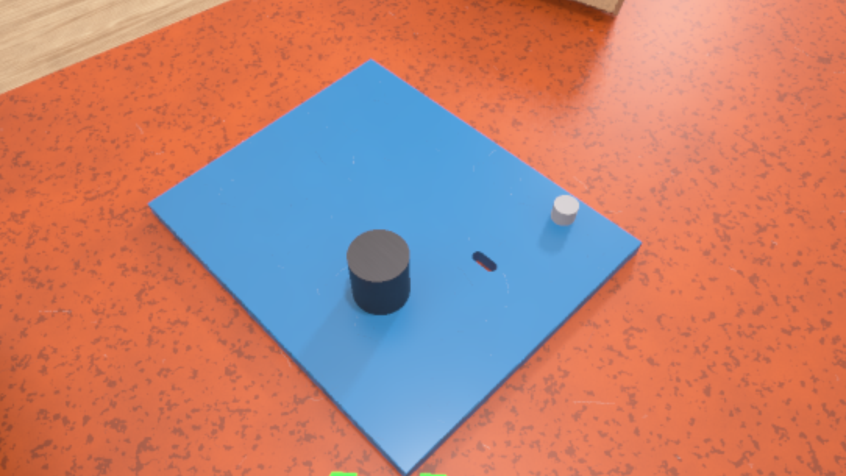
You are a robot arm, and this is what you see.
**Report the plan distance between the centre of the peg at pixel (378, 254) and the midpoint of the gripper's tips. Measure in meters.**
0.136 m

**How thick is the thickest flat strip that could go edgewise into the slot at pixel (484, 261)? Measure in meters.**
0.007 m

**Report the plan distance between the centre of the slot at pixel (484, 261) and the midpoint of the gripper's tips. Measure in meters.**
0.159 m

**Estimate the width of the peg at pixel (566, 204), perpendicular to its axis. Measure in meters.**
0.013 m

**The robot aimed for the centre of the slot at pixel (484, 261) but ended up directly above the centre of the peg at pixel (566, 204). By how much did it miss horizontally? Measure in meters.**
0.053 m

